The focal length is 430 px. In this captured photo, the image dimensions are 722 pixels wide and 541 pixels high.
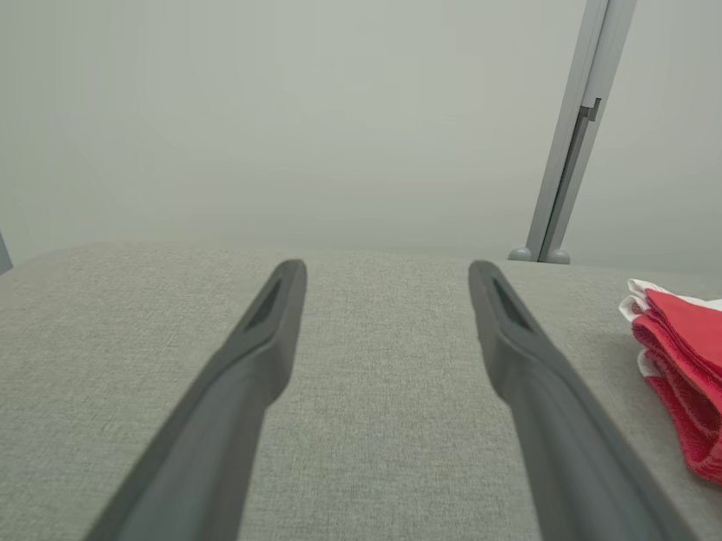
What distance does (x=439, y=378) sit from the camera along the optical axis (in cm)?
27.8

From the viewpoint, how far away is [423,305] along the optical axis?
0.35m

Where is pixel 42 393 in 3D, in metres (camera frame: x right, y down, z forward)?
(-0.190, 0.074, 0.271)

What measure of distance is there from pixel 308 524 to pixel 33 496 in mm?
133

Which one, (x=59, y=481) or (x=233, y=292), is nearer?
(x=59, y=481)

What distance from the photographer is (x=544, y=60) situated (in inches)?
22.72

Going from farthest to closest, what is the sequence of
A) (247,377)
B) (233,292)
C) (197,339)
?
(233,292)
(197,339)
(247,377)

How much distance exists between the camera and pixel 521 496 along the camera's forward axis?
0.21 metres

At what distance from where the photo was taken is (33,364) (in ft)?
0.96

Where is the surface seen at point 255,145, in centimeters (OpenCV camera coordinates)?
(-16.6, -20.0, 68.5)

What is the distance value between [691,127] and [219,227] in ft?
2.60

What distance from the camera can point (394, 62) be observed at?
1.972 ft

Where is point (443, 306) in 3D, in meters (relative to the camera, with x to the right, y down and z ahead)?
(0.069, 0.030, 0.353)

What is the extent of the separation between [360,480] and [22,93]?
2.621ft

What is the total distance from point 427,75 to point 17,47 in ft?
2.02

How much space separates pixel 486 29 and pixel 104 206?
691 millimetres

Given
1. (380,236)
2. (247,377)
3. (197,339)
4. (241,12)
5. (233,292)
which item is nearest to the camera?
(247,377)

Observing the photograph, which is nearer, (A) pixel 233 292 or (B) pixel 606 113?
(A) pixel 233 292

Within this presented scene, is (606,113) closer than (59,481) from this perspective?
No

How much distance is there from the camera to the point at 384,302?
1.170 ft

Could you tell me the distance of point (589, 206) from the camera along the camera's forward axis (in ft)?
2.26

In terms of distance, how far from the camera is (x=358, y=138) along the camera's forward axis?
2.173 feet

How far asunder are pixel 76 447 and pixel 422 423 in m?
0.19
